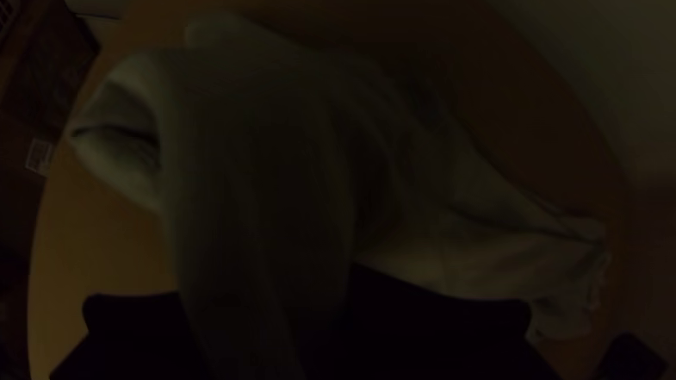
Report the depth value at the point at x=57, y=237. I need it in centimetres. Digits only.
11.4
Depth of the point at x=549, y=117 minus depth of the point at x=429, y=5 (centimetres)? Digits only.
6.3
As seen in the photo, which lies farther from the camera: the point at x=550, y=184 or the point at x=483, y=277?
point at x=550, y=184
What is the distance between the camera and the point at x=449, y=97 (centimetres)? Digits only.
23.6
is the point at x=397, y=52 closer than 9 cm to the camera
No
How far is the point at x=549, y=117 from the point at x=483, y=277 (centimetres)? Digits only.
26.4
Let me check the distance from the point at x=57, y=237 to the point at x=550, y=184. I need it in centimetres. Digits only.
44.2
